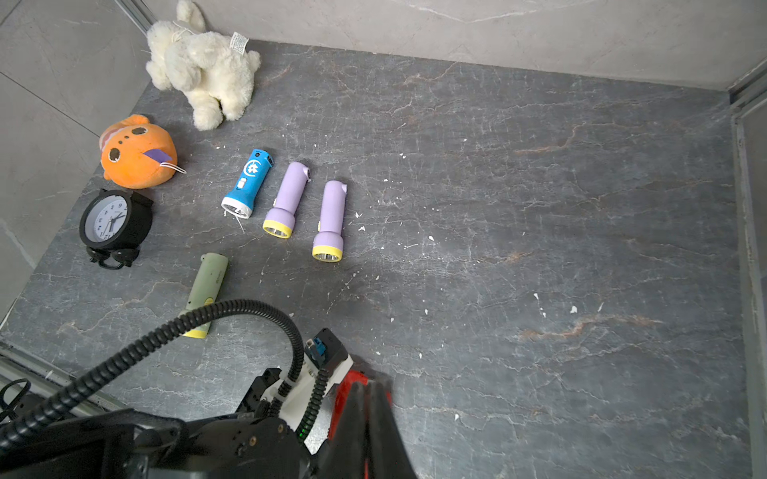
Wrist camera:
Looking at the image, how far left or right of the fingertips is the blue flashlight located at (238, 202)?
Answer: 21.8cm to the left
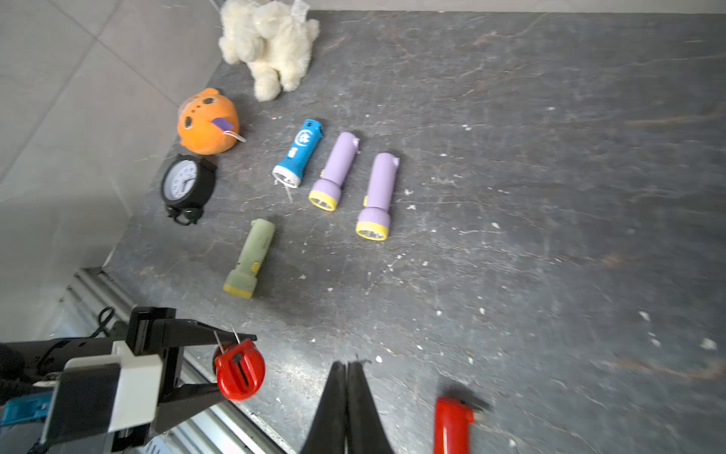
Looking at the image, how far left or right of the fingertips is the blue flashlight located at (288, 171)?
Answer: 10.5cm to the left
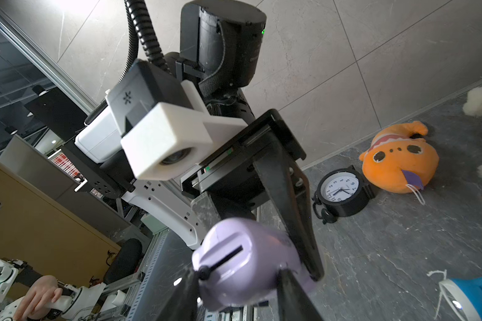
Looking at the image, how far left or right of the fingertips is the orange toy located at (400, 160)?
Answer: 28.5cm to the right
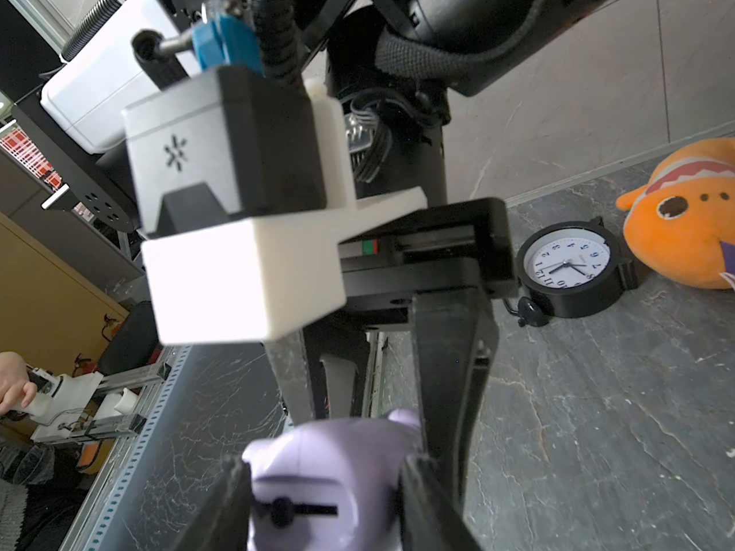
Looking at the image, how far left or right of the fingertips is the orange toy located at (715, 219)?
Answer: 32.3cm to the right
